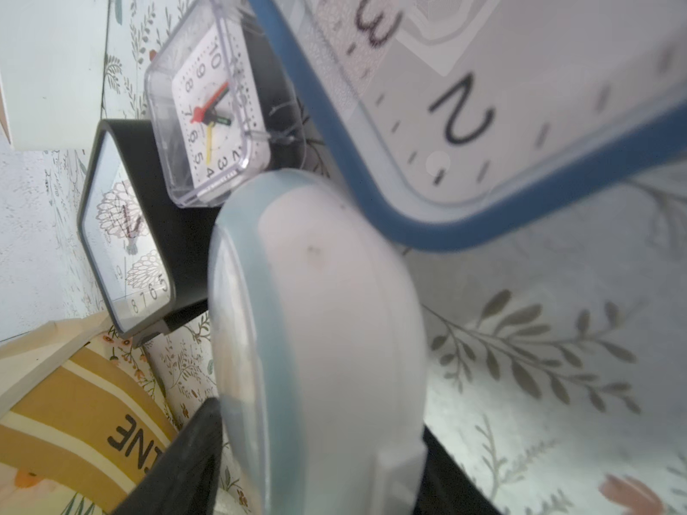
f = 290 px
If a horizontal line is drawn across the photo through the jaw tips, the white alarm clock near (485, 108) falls above it.
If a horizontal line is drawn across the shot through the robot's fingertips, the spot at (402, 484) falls below it.
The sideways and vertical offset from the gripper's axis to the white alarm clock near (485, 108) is 33 mm right and 86 mm up.
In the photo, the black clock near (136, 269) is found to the left of the gripper.
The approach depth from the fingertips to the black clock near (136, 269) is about 108 mm.
